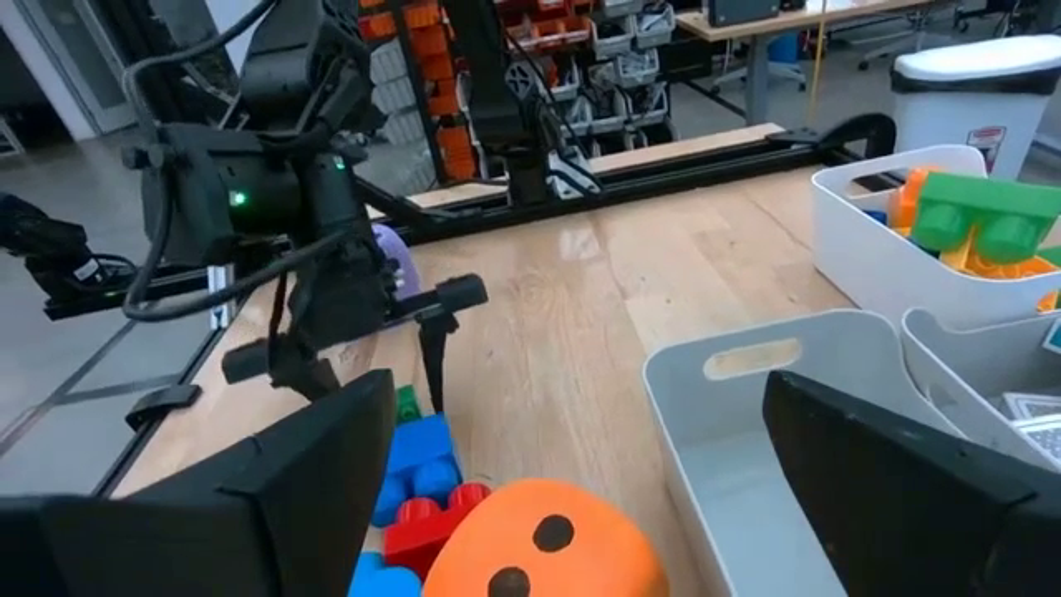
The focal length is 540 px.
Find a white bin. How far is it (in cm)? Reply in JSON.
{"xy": [973, 88], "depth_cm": 165.4}
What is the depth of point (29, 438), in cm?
184.8
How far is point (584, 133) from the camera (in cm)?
223.3
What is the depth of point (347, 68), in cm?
33.2
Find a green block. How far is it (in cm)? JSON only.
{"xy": [1012, 209], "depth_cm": 29.9}
